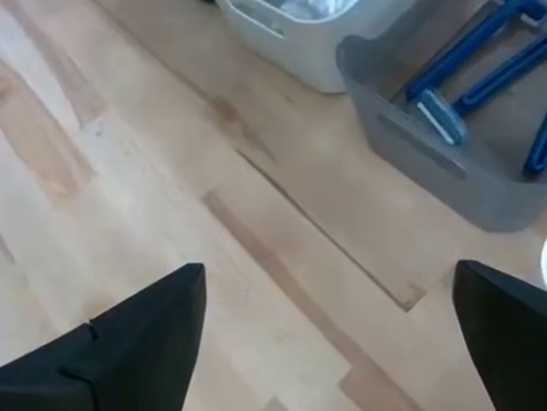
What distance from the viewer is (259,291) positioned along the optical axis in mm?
295

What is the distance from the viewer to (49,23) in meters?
0.47

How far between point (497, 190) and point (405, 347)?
10.4 cm

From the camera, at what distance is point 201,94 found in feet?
1.23

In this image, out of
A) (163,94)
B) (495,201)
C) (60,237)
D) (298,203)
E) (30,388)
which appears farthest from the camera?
(163,94)

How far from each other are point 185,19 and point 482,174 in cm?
30.9

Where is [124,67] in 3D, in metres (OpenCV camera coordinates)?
(-0.129, -0.119, 0.411)

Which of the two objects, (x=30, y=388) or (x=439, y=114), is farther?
(x=439, y=114)

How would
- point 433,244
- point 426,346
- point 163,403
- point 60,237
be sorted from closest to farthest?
1. point 163,403
2. point 426,346
3. point 433,244
4. point 60,237

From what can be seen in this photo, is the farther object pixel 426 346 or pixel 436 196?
pixel 436 196

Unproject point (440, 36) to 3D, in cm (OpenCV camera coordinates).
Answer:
(12.3, -12.4, 33.4)

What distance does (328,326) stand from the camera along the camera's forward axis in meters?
0.28

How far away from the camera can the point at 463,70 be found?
31.6 cm

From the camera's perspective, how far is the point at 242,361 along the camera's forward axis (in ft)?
0.92

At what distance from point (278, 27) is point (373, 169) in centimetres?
11.0

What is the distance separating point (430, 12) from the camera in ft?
1.10

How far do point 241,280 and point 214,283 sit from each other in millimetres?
19

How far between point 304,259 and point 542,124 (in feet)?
0.57

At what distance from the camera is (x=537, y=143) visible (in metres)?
0.28

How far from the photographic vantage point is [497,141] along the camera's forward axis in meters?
0.29

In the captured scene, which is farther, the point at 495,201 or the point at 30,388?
the point at 495,201

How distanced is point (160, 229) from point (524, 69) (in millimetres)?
272

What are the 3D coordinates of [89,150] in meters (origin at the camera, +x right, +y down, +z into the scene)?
(-0.148, -0.044, 0.382)
